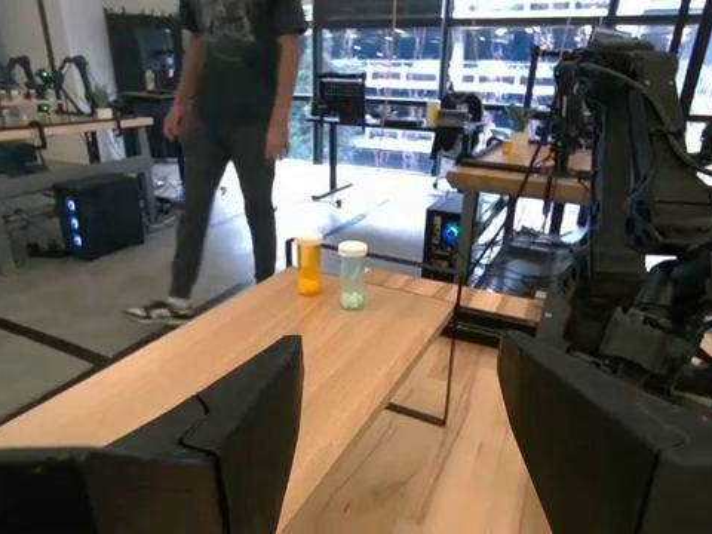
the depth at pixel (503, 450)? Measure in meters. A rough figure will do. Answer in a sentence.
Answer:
Pixel (503, 450) sits about 0.5 m away.
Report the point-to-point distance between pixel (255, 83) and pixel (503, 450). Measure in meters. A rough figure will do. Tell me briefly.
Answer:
About 1.7 m, straight-line.
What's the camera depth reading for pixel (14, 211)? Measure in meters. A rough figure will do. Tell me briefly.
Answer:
3.1 m or so.
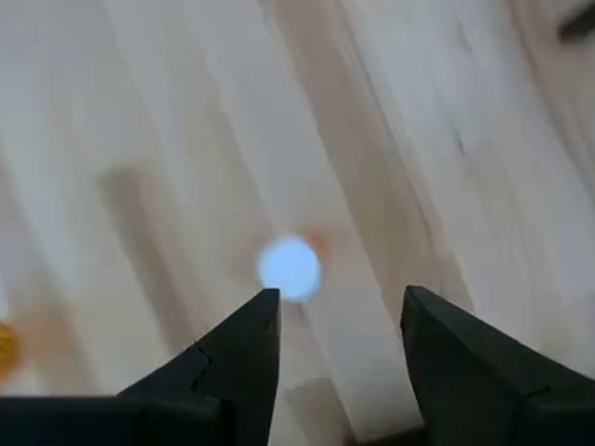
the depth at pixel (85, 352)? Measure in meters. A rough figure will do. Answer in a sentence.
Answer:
Pixel (85, 352) sits about 0.3 m away.
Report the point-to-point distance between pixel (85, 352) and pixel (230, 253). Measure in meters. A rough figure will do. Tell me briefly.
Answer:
About 0.1 m, straight-line.
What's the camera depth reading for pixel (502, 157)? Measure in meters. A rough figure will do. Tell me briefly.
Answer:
0.2 m or so.
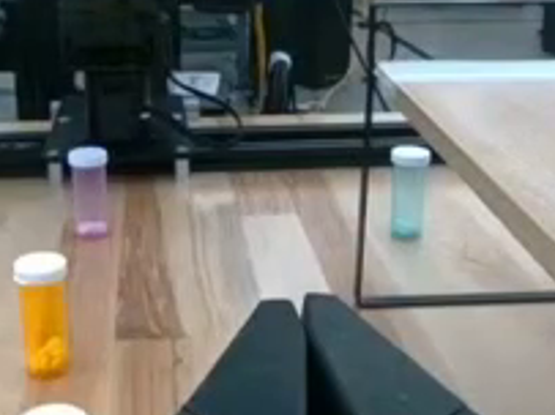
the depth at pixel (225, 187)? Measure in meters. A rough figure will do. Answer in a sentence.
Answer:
Pixel (225, 187) sits about 0.7 m away.
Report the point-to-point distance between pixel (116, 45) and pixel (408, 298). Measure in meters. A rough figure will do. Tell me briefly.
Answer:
About 0.3 m, straight-line.
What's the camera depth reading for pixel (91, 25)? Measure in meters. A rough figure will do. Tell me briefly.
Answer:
0.7 m or so.
